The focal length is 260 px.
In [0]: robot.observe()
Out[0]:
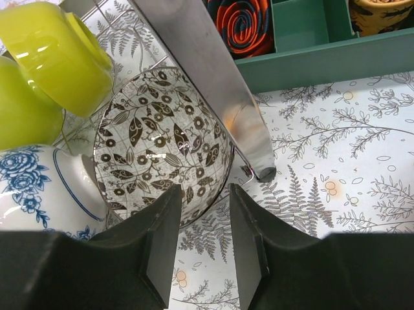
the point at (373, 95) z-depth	25 cm
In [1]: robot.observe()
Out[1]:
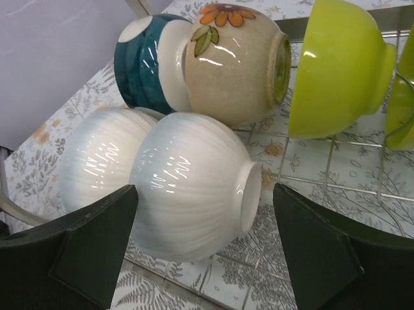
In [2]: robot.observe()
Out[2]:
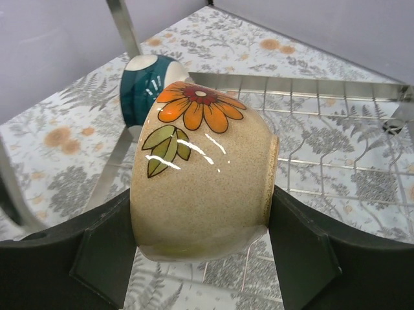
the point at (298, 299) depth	9 cm
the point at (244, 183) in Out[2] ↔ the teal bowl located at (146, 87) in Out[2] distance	20 cm
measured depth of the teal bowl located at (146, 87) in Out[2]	27 cm
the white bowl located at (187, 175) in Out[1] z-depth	15 cm
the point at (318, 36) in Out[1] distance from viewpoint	16 cm
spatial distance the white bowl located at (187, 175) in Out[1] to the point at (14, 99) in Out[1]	53 cm
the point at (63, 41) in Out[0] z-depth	20 cm
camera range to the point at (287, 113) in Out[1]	30 cm
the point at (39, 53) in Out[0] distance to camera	20 cm
